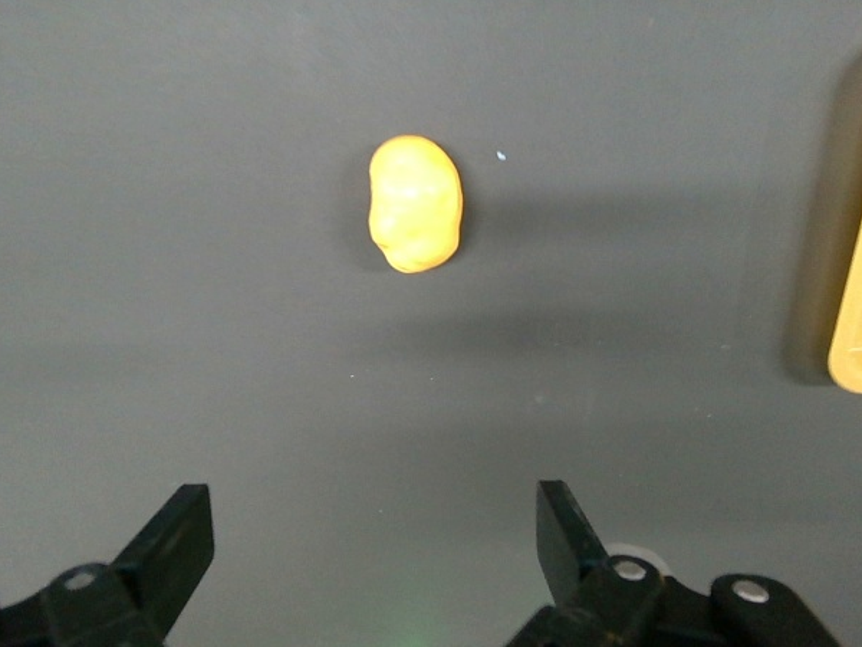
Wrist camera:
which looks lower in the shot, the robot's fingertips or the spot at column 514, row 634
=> The spot at column 514, row 634.
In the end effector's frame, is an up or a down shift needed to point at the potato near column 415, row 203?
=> Up.
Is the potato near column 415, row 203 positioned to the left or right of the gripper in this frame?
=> Right.
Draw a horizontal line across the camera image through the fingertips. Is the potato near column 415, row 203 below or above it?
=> Above.
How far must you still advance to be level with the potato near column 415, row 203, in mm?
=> 212 mm.
